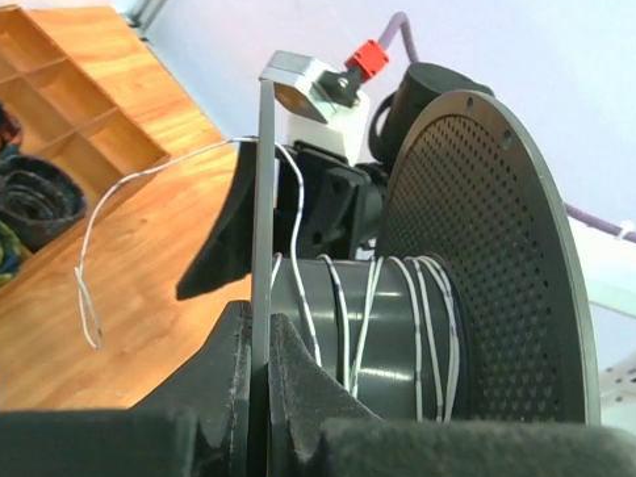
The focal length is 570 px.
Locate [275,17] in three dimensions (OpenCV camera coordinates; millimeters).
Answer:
(-68, -341, 877)

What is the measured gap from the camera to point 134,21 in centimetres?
94.2

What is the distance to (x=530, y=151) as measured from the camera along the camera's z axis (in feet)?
0.479

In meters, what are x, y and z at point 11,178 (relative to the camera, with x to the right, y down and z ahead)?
(-0.288, -0.057, 0.505)

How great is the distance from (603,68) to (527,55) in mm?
92

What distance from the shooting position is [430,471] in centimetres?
3.3

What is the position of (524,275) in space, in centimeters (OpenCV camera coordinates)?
(5.0, 0.9, 14.3)

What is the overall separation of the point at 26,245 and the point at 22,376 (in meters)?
0.114

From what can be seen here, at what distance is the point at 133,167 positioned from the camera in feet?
2.252

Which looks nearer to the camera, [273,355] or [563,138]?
[273,355]

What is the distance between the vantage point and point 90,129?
643 millimetres

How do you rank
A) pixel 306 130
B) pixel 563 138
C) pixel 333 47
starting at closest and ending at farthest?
pixel 306 130, pixel 563 138, pixel 333 47

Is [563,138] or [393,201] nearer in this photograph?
[393,201]

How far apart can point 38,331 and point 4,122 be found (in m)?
0.201

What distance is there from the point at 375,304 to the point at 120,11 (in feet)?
2.979

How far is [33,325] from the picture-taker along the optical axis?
1.623ft

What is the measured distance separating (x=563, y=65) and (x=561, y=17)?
0.190ft

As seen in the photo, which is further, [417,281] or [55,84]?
[55,84]

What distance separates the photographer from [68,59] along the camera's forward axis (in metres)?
0.663

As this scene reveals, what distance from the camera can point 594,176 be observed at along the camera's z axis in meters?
0.796

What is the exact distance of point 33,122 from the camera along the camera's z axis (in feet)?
1.998

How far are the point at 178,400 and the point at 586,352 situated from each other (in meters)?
0.083

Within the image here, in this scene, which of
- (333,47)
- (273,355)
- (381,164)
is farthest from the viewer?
(333,47)
